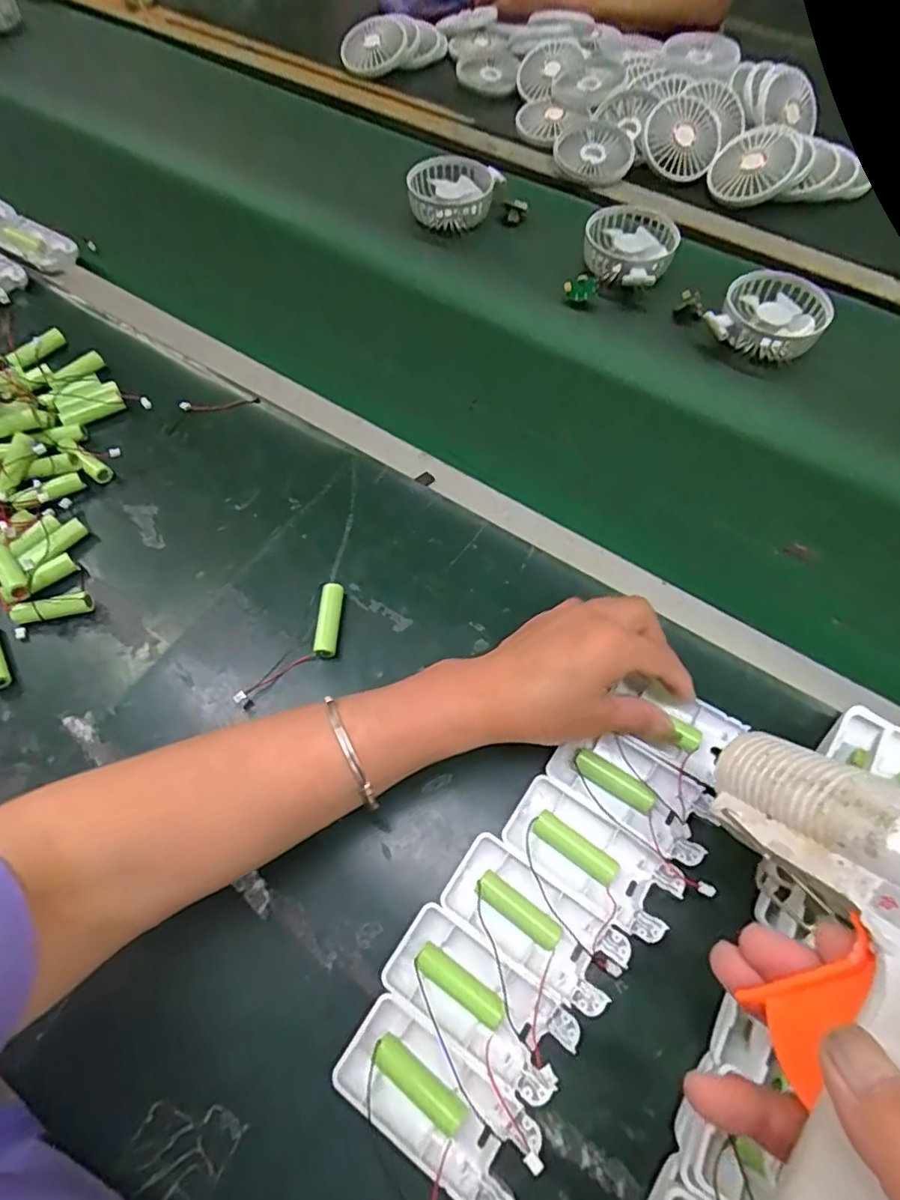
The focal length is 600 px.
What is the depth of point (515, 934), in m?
0.303
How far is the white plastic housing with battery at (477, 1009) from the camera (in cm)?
29.7
